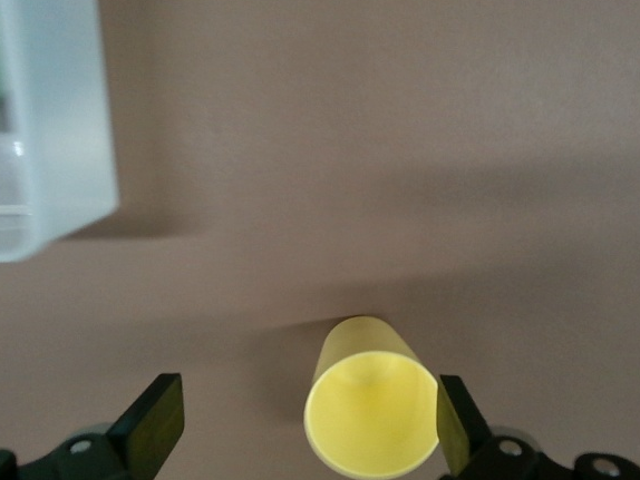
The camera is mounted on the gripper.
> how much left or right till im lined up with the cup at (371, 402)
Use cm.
3.3 cm to the right or so.
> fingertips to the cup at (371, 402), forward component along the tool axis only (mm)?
Something like 119 mm.
